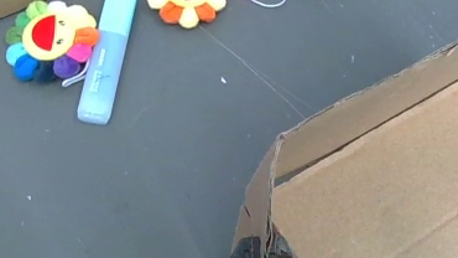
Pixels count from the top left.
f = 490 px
(1) Would swinging the camera right bring the box at <405, 182> closer to the middle of the image? Return JSON.
Solution: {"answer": "yes"}
(2) If the camera were rotated 180 degrees about its viewing axis, would the rainbow flower toy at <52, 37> appear to the left of the gripper? Return JSON.
Solution: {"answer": "no"}
